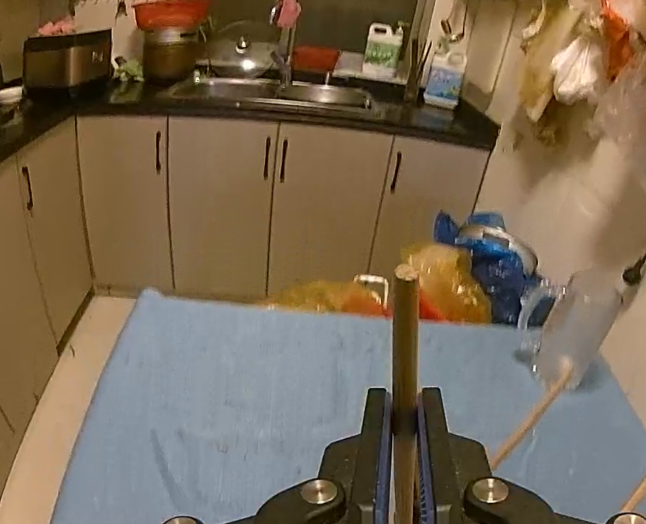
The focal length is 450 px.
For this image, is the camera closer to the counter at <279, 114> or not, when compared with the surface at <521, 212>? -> No
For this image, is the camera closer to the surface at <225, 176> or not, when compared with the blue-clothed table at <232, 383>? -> No
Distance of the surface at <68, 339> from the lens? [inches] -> 57 in
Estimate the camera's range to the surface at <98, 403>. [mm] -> 445 mm
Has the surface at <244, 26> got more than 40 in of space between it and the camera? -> Yes
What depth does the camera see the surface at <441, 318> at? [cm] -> 97 cm
